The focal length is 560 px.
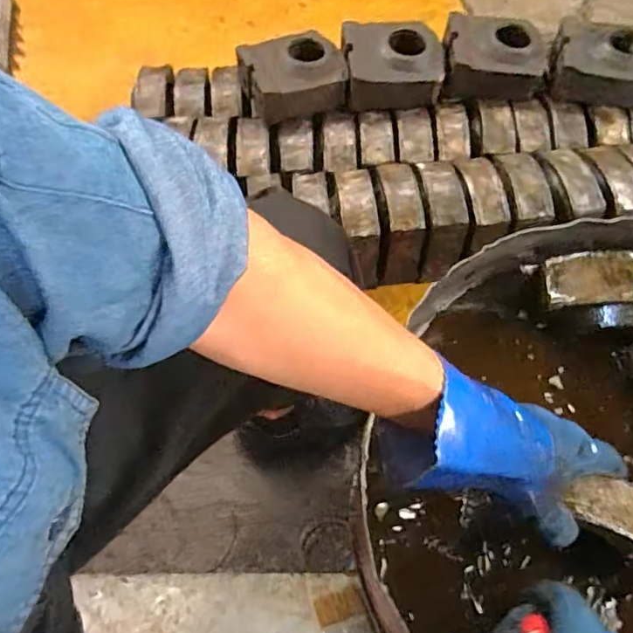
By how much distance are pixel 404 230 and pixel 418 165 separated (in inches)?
6.39

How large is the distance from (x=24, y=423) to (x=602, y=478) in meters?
0.46

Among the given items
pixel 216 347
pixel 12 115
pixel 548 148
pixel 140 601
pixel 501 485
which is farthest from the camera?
pixel 548 148

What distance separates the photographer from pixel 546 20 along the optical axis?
1723 mm

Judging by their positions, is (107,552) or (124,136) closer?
(124,136)

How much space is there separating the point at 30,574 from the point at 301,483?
64.9 centimetres

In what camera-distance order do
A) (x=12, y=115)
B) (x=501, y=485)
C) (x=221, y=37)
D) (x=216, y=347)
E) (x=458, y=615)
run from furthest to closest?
(x=221, y=37) → (x=458, y=615) → (x=501, y=485) → (x=216, y=347) → (x=12, y=115)

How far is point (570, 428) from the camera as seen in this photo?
1.497 feet

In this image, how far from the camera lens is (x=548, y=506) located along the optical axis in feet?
1.40

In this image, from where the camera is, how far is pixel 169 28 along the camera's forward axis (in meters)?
1.75

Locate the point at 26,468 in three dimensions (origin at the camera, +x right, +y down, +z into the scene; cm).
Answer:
(-12.6, 6.7, 24.3)

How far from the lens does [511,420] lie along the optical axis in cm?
41.7

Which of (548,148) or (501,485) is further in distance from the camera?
(548,148)

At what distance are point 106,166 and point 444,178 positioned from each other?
33.93 inches

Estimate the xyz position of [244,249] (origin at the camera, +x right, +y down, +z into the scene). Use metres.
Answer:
(-0.037, -0.034, 0.295)

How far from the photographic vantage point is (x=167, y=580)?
0.81 m

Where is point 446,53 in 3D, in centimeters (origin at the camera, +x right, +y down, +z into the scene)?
(25.0, -49.8, 109.9)

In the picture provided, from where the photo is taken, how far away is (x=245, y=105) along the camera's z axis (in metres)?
1.16

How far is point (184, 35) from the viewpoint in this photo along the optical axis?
1732 mm

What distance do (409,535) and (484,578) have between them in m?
0.08

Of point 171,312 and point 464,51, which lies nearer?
point 171,312

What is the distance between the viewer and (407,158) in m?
1.09

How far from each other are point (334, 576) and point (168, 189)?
0.69 meters
